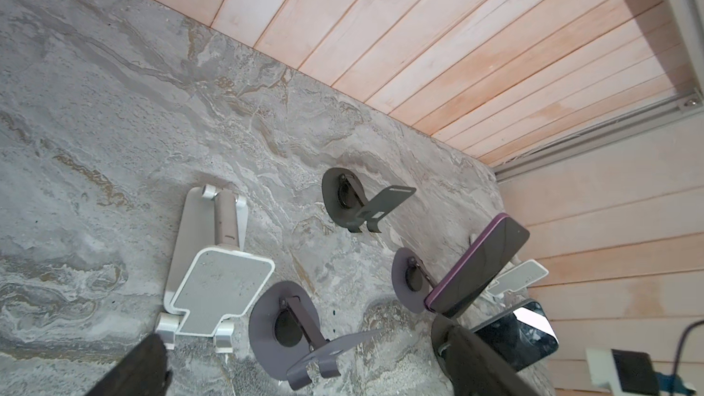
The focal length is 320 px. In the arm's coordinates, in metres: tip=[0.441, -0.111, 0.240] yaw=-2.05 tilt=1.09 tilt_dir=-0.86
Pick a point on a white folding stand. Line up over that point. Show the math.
White folding stand: pixel (216, 278)
Spot straight below the gripper: (139, 356)
Offset right in the picture ≈ 0.032 m
Offset up in the picture ≈ 0.049 m
Picture right, in the arm's axes = (cos(yaw), sin(yaw)) = (cos(-2.05), sin(-2.05)) = (-0.461, -0.887)
Picture up, in the arm's axes = (-sin(yaw), cos(yaw)) = (0.887, -0.461)
Move = offset right × picture right + offset up × picture up = 0.032 × (-0.461, -0.887) + 0.049 × (0.887, -0.461) = (0.029, -0.051) m
Target = tip + move = (0.441, -0.111) + (0.029, -0.051) = (0.470, -0.162) m
Distance to move = √(0.029² + (-0.051)²) = 0.059 m
Lined up before the move (within 0.02 m)? 0.059 ≥ 0.02, so no
